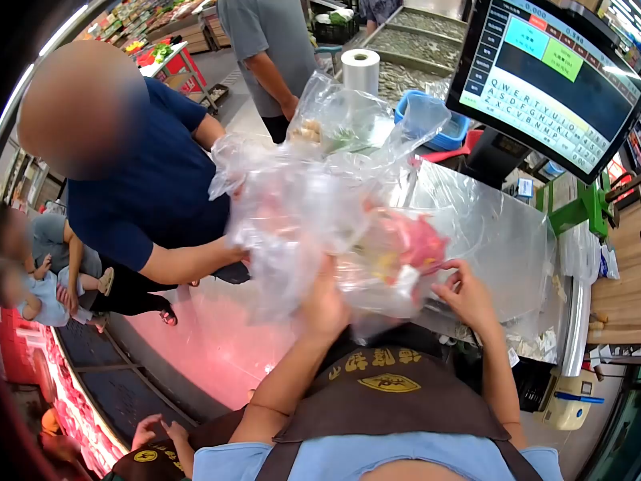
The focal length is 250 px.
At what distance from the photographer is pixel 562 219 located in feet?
1.381

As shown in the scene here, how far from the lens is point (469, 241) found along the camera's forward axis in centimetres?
42.9

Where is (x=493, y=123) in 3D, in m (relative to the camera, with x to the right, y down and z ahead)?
(0.291, -0.210, 0.314)

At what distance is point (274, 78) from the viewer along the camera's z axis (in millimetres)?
741

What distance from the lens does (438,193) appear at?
0.468 meters

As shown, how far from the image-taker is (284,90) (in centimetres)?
81.2

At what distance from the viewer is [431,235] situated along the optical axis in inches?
14.20

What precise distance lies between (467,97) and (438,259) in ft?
0.917

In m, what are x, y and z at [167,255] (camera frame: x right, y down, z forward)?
(-0.324, 0.027, 0.443)

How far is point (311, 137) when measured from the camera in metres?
0.624

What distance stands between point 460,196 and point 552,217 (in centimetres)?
32.6

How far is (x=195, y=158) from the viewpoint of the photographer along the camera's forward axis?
0.491m

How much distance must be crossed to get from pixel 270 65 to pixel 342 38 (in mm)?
1988

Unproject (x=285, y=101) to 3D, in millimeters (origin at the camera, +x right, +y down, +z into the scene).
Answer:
(-153, -545, 855)

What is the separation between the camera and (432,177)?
48.0 centimetres

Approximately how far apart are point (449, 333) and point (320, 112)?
2.019 feet
